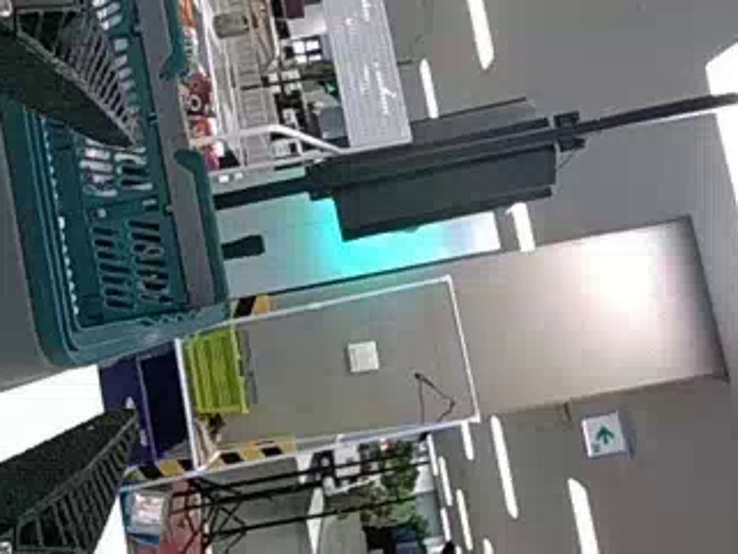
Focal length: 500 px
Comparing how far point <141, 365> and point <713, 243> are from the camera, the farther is point <713, 243>.
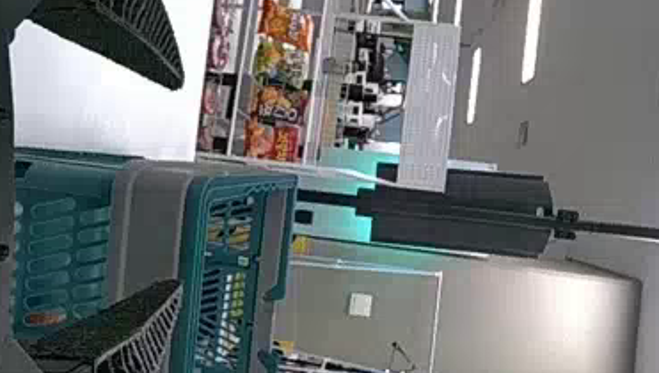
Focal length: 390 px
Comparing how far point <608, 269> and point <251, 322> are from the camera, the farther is point <608, 269>.
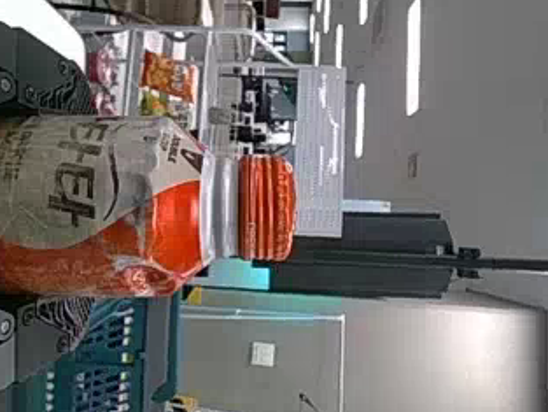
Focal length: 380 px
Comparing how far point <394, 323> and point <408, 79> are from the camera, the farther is point <408, 79>.
